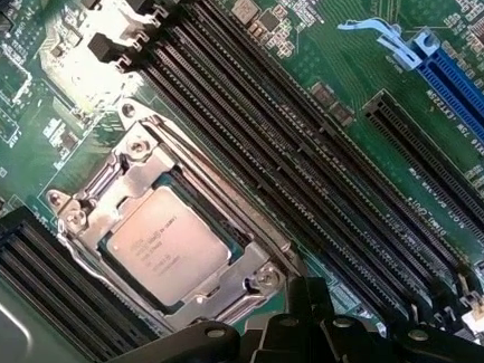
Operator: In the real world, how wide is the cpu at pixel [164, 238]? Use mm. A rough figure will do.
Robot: 44 mm
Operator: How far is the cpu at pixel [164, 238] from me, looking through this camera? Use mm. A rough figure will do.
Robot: 172 mm
